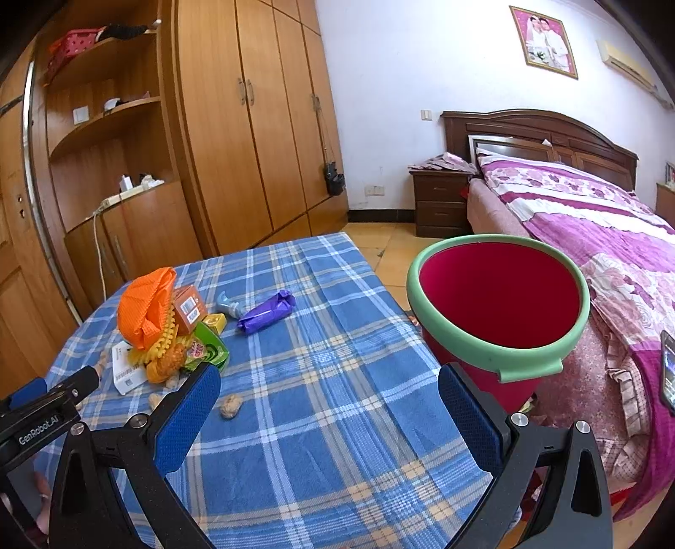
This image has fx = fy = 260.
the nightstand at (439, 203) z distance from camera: 169.9 cm
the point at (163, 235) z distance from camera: 81.5 cm
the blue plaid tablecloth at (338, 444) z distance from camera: 16.5 cm
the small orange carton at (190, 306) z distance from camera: 27.5 cm
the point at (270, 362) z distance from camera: 24.6 cm
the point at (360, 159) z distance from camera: 206.1 cm
